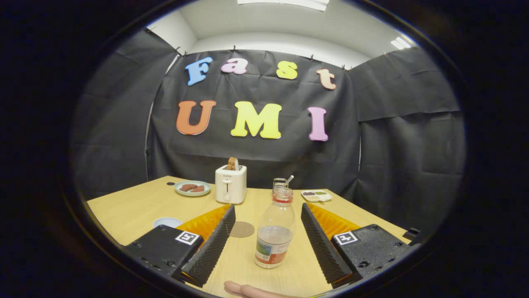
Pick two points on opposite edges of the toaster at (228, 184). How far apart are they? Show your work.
Actual span ~ 12.6 cm
Opposite edges: (215, 184), (246, 184)
Span in pixels = 246 - 215 = 31 px
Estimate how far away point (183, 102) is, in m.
0.84
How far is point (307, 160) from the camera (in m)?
0.92
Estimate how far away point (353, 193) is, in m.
0.97
